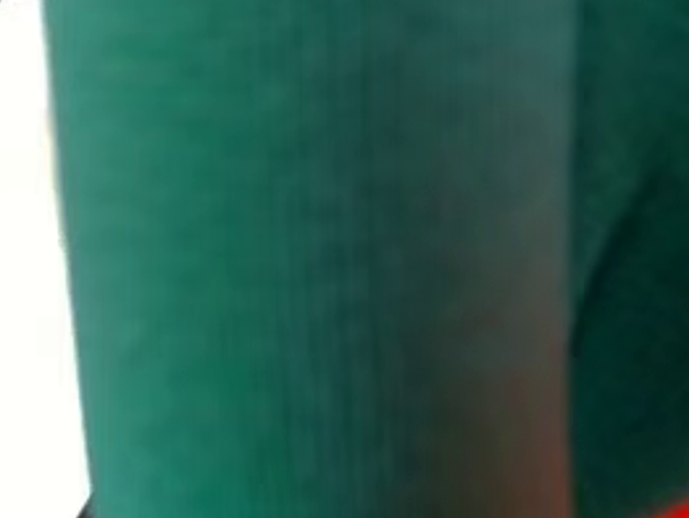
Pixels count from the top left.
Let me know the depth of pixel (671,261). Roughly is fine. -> About 6 cm from the camera.
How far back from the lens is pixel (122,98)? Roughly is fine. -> That's 5 cm.
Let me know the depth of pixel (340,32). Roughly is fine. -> I'd estimate 4 cm.
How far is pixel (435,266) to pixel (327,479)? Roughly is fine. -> It comes to 1 cm.
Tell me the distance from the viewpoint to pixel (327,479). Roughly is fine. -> Close to 5 cm.
